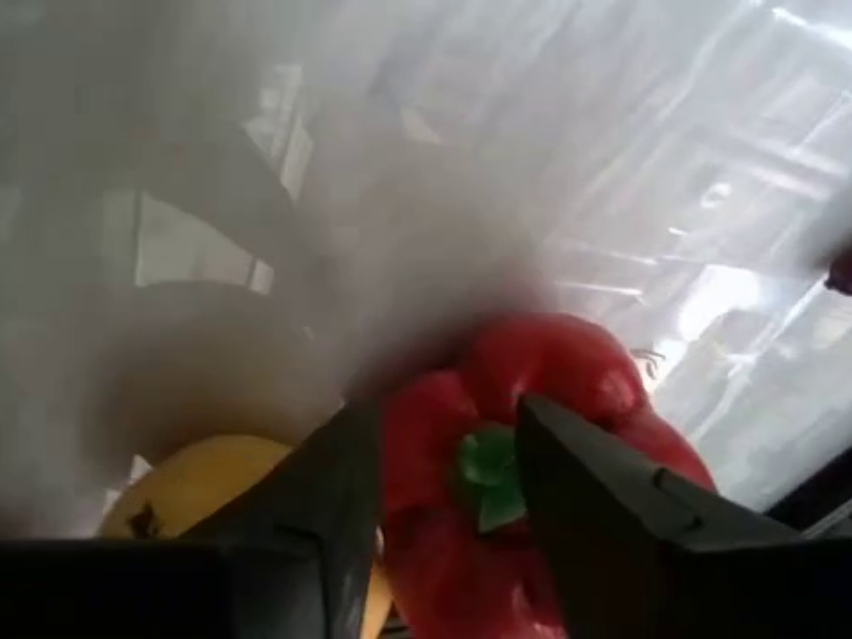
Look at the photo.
### Reading the picture like a line of English text, which of the yellow fruit at x=201, y=489 or the red pepper at x=432, y=506 would you reach first?
The yellow fruit

### Splitting the photo into two halves along a vertical line through the gripper, is the yellow fruit at x=201, y=489 found in the right or left part?
Left

